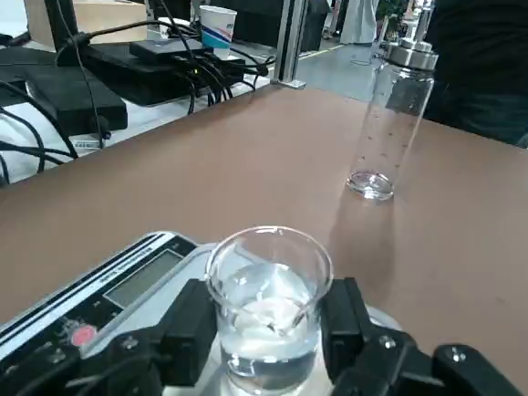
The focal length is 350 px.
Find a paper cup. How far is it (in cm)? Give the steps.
Position in the image: (219, 31)
Opposite edges: (211, 47), (219, 6)
Size in the image = √((219 - 211)² + (47 - 6)²) = 42 px
Real size ≈ 7.7 cm
Depth = focal length × real size / size in the image = 350 × 7.7 / 42 = 64.2 cm
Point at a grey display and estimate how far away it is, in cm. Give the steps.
Position in the image: (146, 278)
Opposite edges: (114, 302), (179, 254)
Size in the image = √((179 - 114)² + (302 - 254)²) = 81 px
Real size ≈ 5.3 cm
Depth = focal length × real size / size in the image = 350 × 5.3 / 81 = 22.9 cm
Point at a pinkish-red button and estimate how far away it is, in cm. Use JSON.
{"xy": [85, 333], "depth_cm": 19.2}
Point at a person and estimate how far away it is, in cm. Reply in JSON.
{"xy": [502, 41], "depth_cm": 74.8}
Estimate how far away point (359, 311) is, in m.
0.122
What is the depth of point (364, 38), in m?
6.700
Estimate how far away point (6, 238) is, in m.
0.266
